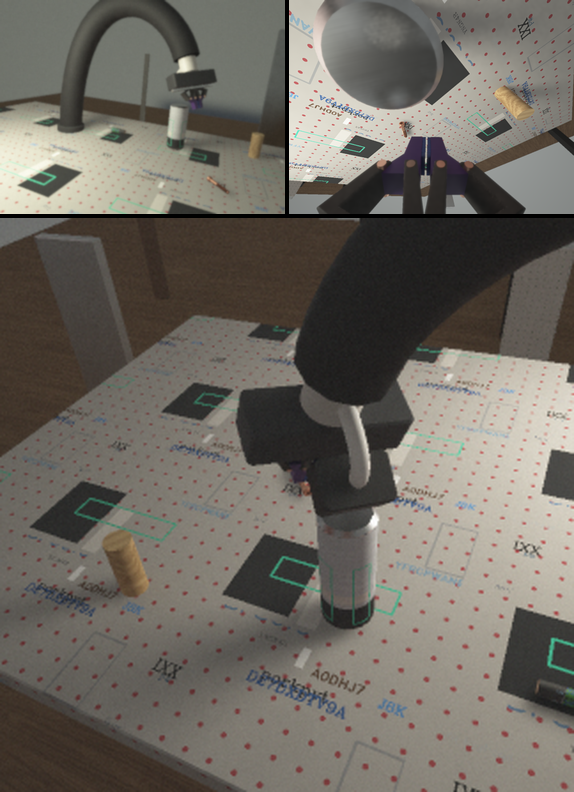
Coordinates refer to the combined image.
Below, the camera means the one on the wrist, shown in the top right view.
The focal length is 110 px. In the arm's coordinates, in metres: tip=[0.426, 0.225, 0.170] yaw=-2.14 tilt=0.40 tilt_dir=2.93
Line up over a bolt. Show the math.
Bolt: at (402, 125)
Going straight down, the gripper lands at: (416, 71)
Gap right in the picture ≈ -0.039 m
Gap up in the picture ≈ -0.123 m
Picture right, in the arm's axes = (cos(yaw), sin(yaw)) = (cos(-2.14), sin(-2.14)) = (-0.539, -0.842)
Picture up, in the arm's axes = (-sin(yaw), cos(yaw)) = (0.842, -0.539)
Move = gap right × picture right + gap up × picture up = -0.039 × (-0.539, -0.842) + (-0.123) × (0.842, -0.539) = (-0.083, 0.099) m
New position = tip + move = (0.426, 0.225) + (-0.083, 0.099) = (0.343, 0.324) m
Distance to move = √((-0.083)² + 0.099²) = 0.129 m
Lined up already (within 0.02 m)? 0.129 ≥ 0.02, so no
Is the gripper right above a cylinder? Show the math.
Cylinder: at (514, 103)
Going straight down, the gripper lands at: (416, 71)
Gap right in the picture ≈ 0.174 m
Gap up in the picture ≈ -0.043 m
Picture right, in the arm's axes = (cos(yaw), sin(yaw)) = (cos(-2.14), sin(-2.14)) = (-0.539, -0.842)
Picture up, in the arm's axes = (-sin(yaw), cos(yaw)) = (0.842, -0.539)
Move = gap right × picture right + gap up × picture up = 0.174 × (-0.539, -0.842) + (-0.043) × (0.842, -0.539) = (-0.130, -0.123) m
New position = tip + move = (0.426, 0.225) + (-0.130, -0.123) = (0.296, 0.102) m
Distance to move = √((-0.130)² + (-0.123)²) = 0.179 m
Lined up (within 0.02 m)? 0.179 ≥ 0.02, so no
